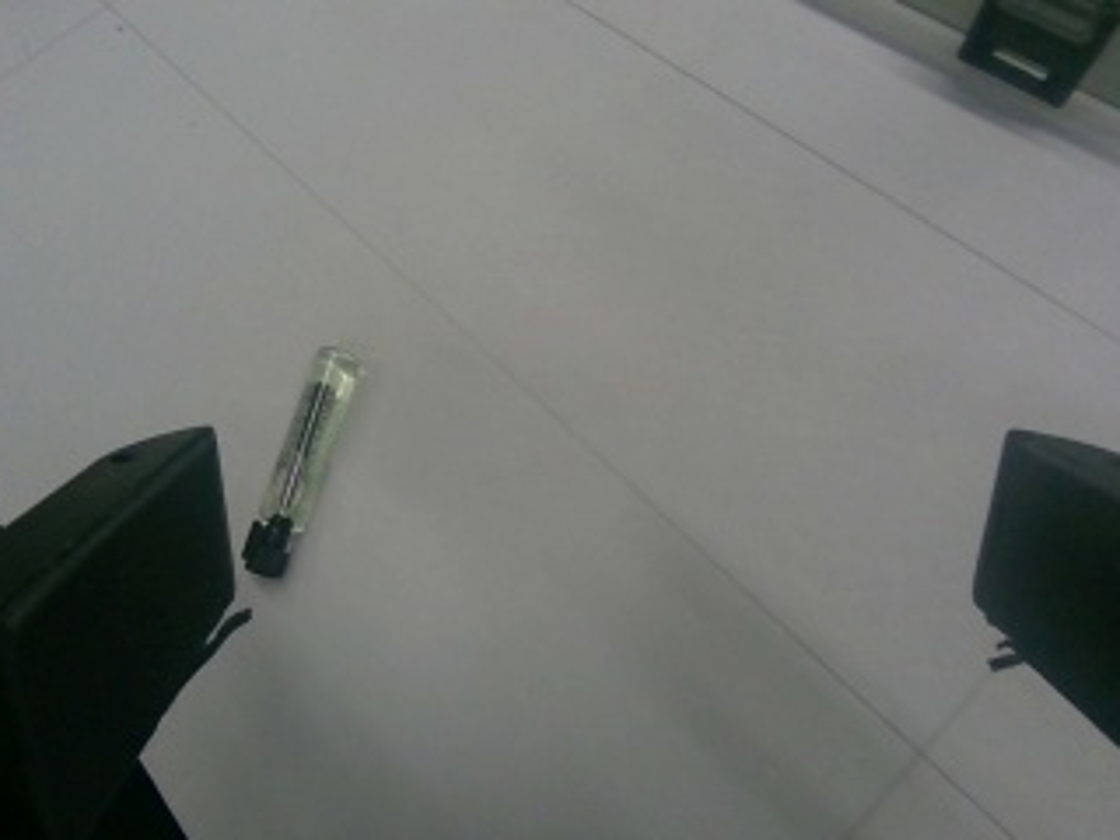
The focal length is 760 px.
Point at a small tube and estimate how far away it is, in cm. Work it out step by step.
Location: (288, 502)
Edge pixels: (262, 571), (345, 352)
Size in the image = √((345 − 262)² + (571 − 352)²) = 234 px
True size ≈ 5.2 cm
Depth = focal length × true size ÷ size in the image = 760 × 5.2 ÷ 234 = 16.9 cm
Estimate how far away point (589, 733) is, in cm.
14.3
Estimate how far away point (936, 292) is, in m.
0.167
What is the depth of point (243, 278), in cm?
19.6
